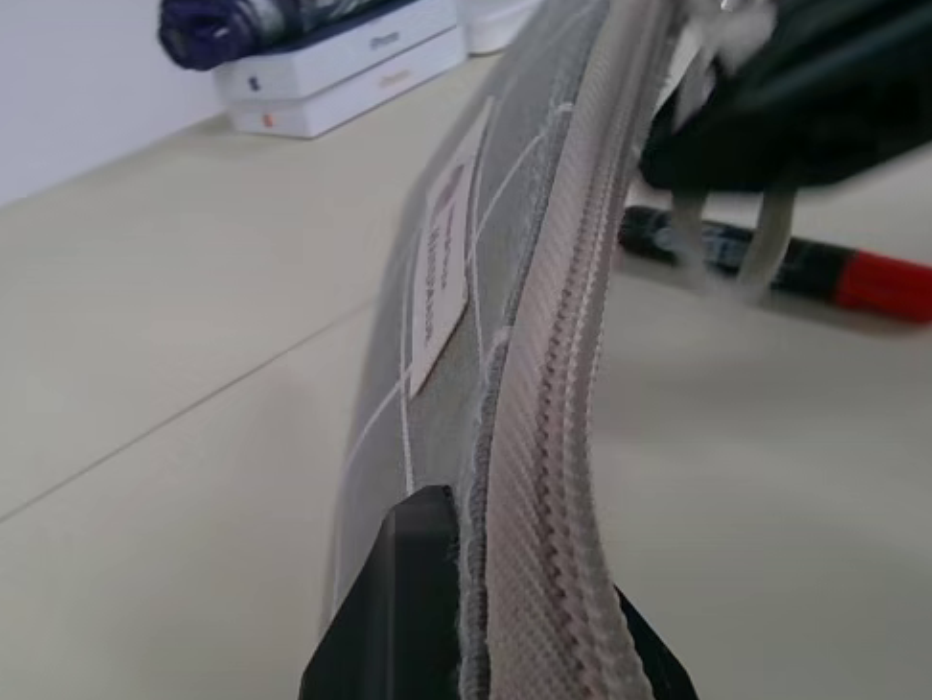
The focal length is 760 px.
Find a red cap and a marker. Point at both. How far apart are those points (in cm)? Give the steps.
Red cap: at (896, 288), depth ≈ 23.6 cm
Marker: at (837, 275), depth ≈ 24.6 cm
Gap in the image plane ≈ 1.4 cm
Depth gap = 24.6 − 23.6 = 1.0 cm
Distance = √(gap in the image plane² + depth gap²) = √(1.4² + 1.0²) = 1.7 cm
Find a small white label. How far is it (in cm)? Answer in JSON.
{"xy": [440, 290], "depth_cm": 12.9}
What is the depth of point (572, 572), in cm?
6.3
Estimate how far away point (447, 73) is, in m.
0.589
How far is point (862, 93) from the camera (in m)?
0.102
